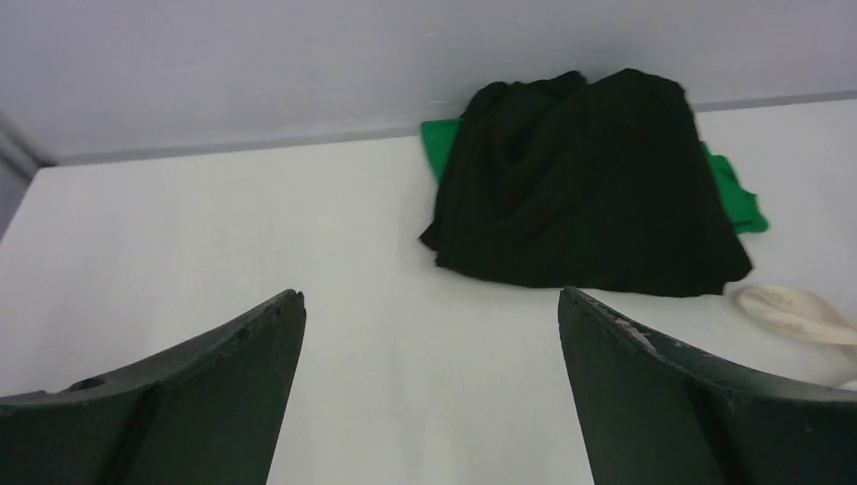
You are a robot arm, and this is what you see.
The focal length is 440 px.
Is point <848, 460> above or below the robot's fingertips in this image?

Below.

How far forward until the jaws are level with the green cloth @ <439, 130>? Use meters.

Approx. 0.336 meters.

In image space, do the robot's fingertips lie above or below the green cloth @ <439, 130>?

Below.

